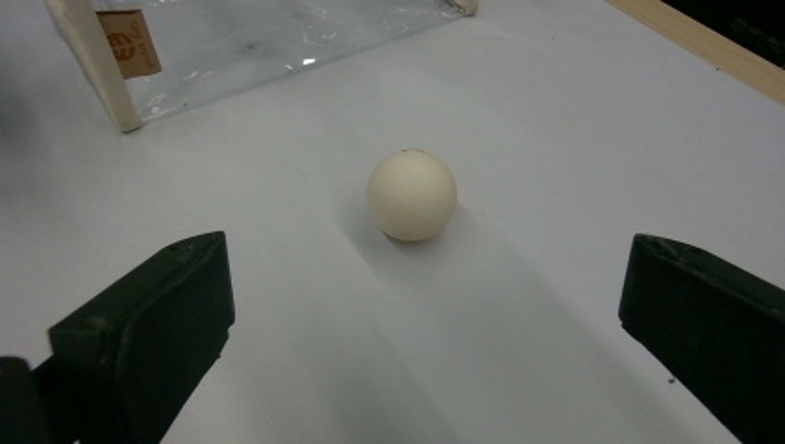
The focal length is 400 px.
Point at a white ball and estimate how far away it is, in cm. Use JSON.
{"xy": [413, 189], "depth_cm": 16.1}
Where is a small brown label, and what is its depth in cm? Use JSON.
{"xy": [123, 23], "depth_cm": 17.5}
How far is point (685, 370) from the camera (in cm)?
7.5
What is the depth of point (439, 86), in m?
0.251
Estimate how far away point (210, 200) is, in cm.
19.0
